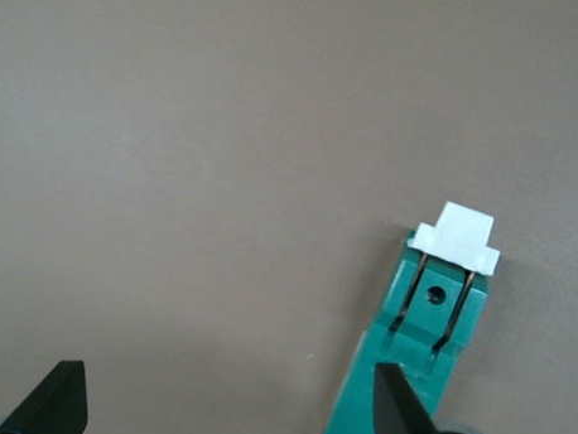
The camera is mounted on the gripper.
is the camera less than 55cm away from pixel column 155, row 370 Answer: Yes
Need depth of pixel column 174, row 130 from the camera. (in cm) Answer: 31.8cm
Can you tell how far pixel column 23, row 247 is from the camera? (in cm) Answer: 31.6cm
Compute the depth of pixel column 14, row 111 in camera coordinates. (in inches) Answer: 13.3in
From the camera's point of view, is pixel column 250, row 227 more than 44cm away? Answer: No
